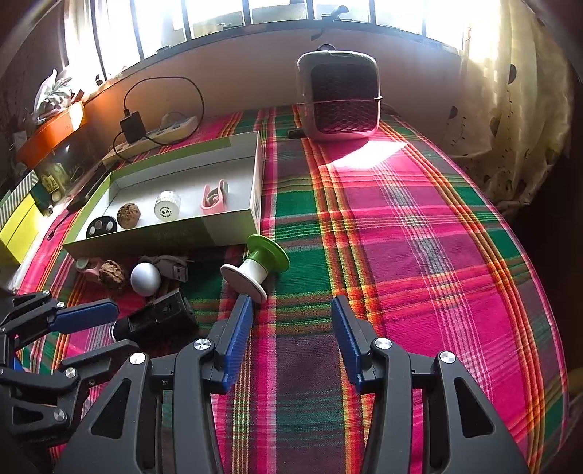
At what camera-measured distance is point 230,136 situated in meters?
0.243

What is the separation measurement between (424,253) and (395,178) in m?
0.107

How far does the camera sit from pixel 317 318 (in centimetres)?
13.2

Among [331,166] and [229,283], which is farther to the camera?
[331,166]

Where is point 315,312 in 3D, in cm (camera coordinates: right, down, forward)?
(1.6, 4.2, 13.5)

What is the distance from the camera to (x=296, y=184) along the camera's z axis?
224 mm

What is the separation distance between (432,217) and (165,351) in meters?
0.246

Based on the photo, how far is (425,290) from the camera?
0.440ft

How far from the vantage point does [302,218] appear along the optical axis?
19.0 centimetres

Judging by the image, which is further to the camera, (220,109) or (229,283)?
(220,109)

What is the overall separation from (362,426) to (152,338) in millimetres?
137

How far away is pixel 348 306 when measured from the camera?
105mm

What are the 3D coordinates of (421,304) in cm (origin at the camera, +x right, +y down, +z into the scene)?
(8.8, 4.0, 12.8)

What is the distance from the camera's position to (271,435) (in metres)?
0.087

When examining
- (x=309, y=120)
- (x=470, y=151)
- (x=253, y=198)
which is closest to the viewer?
(x=253, y=198)

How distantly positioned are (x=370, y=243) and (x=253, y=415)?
14.4cm

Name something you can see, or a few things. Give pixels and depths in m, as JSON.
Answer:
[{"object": "spool", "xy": [254, 268], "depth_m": 0.133}, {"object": "small heater", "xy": [338, 98], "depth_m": 0.235}, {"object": "power strip", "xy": [160, 132], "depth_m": 0.374}]

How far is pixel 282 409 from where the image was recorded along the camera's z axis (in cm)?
9.8
